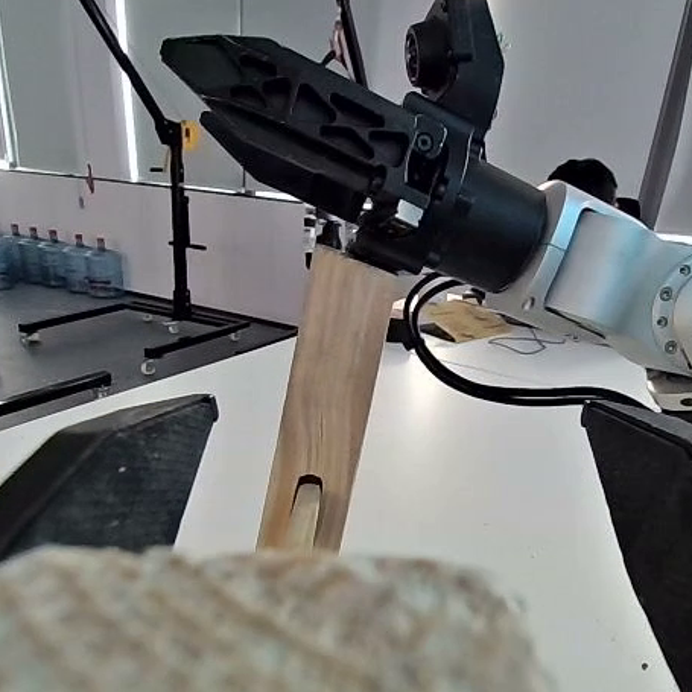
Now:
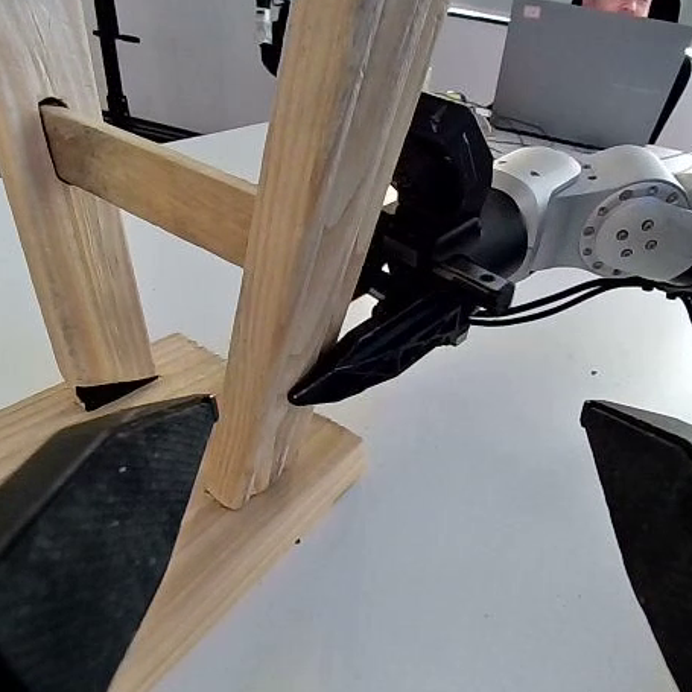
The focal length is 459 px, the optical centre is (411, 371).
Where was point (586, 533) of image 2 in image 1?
out of view
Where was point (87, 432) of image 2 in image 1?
on the gripper
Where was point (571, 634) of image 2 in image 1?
out of view
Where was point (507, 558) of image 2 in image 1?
out of view
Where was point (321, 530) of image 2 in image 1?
out of view
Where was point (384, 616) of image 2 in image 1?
out of view
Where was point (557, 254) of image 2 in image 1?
moved
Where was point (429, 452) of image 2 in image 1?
out of view
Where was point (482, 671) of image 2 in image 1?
out of view
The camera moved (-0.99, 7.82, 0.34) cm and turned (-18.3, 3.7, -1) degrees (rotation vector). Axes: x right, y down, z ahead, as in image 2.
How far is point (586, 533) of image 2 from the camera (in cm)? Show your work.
In image 1: out of view, so can't triangulate
Depth by eye ≈ 23.4 cm
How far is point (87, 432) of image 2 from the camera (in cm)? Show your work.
In image 1: it moves with the camera, so can't triangulate
Depth by eye ≈ 6.7 cm
